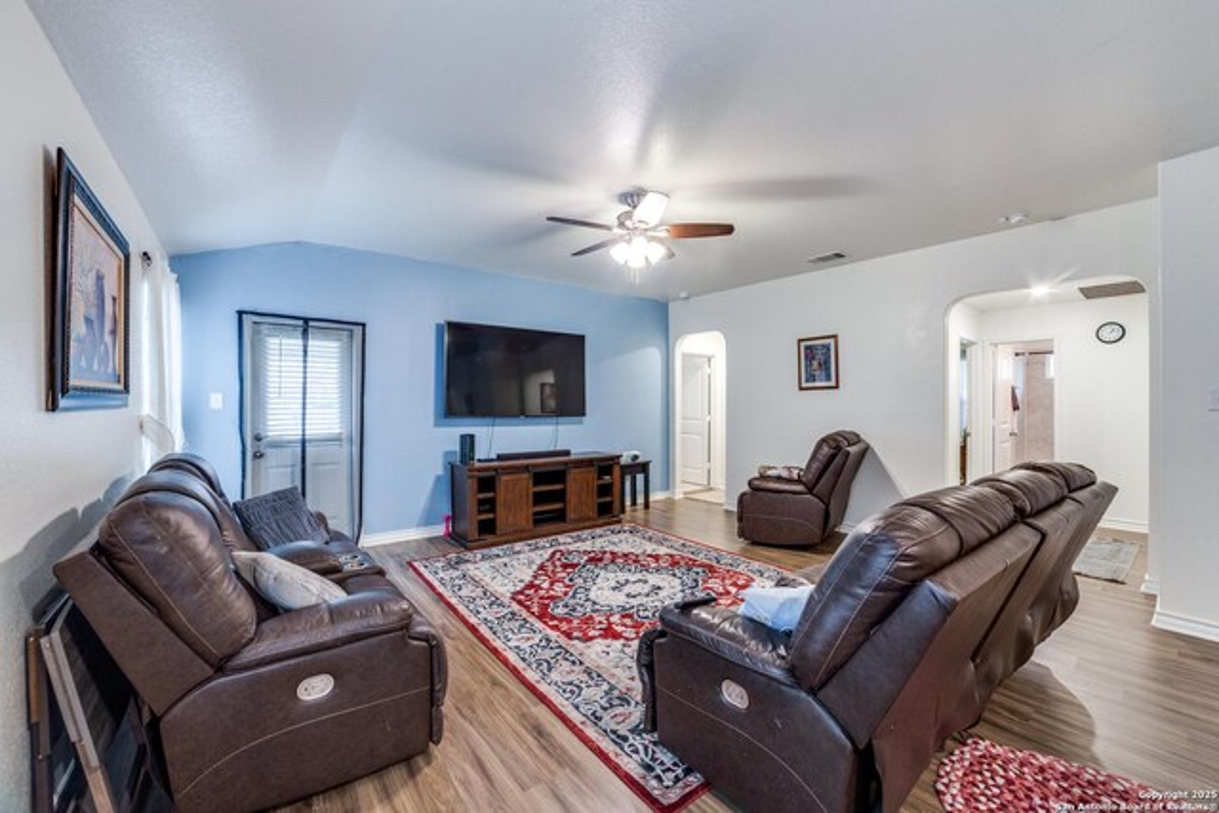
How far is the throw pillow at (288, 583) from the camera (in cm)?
176.4
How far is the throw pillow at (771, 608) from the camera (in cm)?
161.1
